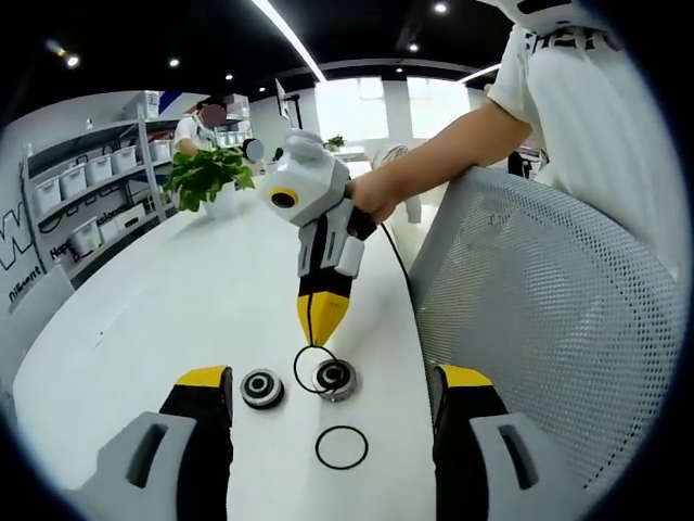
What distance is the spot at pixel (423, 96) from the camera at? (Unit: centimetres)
About 397.4 centimetres.
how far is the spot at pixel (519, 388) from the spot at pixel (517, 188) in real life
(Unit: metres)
About 0.189 metres.
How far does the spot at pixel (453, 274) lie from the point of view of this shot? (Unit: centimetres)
About 25.8 centimetres.
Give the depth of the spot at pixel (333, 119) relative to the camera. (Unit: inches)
About 178.1 inches.
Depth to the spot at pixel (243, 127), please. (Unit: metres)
About 3.509 metres.
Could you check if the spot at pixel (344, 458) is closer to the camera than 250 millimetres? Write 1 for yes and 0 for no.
1
